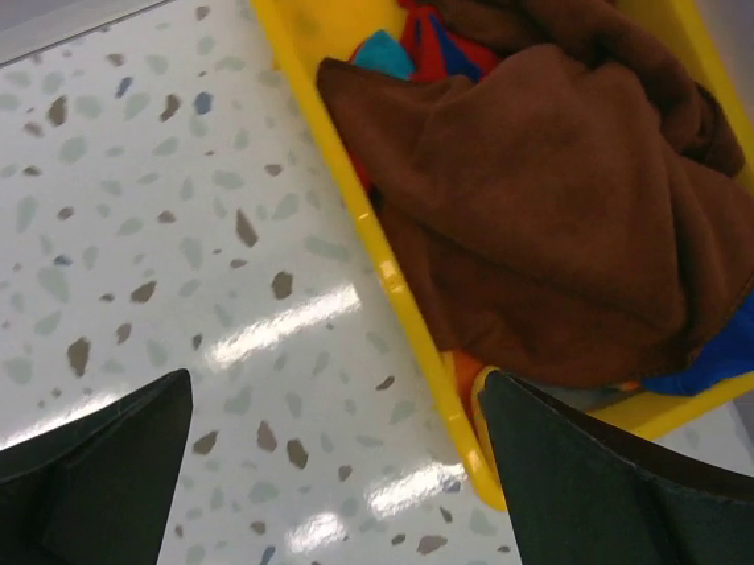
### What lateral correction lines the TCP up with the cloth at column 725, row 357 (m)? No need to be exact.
right 0.22 meters

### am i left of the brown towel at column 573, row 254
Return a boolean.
true

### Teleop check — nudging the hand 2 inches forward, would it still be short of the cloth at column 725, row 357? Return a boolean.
true

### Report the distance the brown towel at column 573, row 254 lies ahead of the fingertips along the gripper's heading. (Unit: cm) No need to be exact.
11 centimeters

